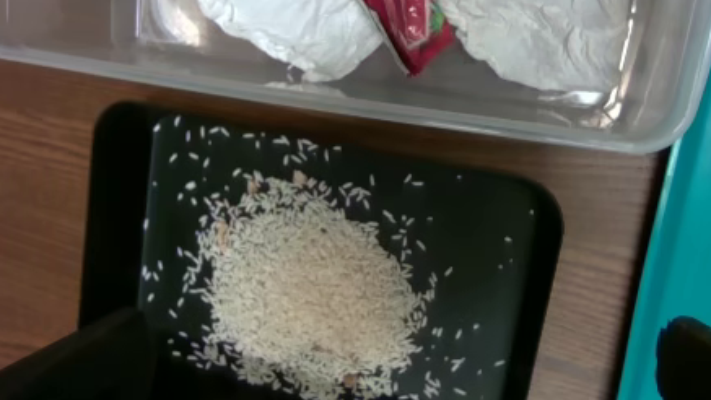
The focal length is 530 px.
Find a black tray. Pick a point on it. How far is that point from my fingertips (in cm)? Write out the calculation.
Where the fingertips would meet: pixel (403, 338), depth ~ 9.5 cm
Black tray: pixel (484, 207), depth ~ 30.2 cm
Forward = object depth - fingertip depth = 30.2 - 9.5 = 20.7 cm
Right of the fingertips ~ 4.4 cm
Down from the fingertips ~ -0.2 cm
Distance = sqrt(forward**2 + right**2 + down**2) = sqrt(20.7**2 + 4.4**2 + (-0.2)**2) = 21.2 cm
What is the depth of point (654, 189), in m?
0.284
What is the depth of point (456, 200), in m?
0.305
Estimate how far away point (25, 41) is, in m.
0.252
